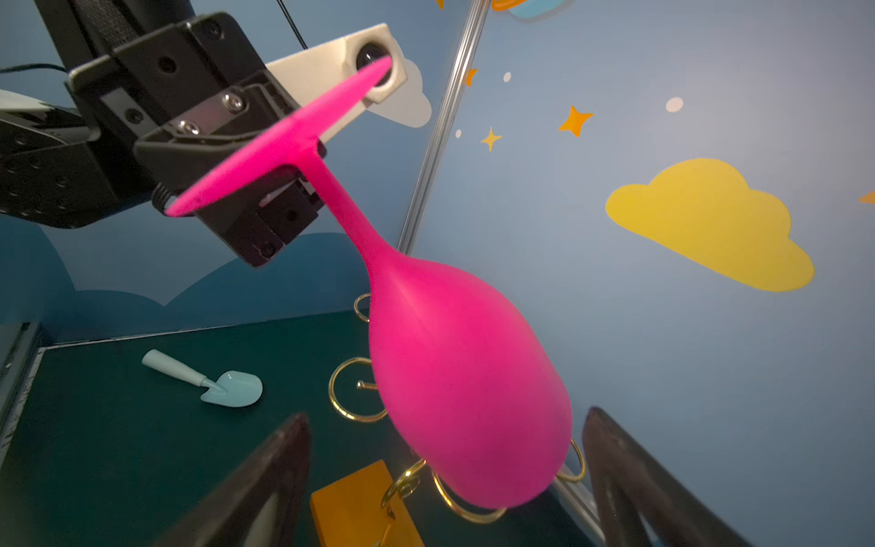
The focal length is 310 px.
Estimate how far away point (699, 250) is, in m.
0.457
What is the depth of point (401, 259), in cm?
12.2
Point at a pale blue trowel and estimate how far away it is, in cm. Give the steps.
Pixel: (238, 388)
Edges: (152, 368), (260, 396)
Span in the image = sqrt((260 - 152)^2 + (396 - 368)^2) = 112 px
True span ≈ 19.0 cm
Distance = focal length * true span / span in the image = 310 * 19.0 / 112 = 52.6 cm
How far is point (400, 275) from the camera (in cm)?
11.9
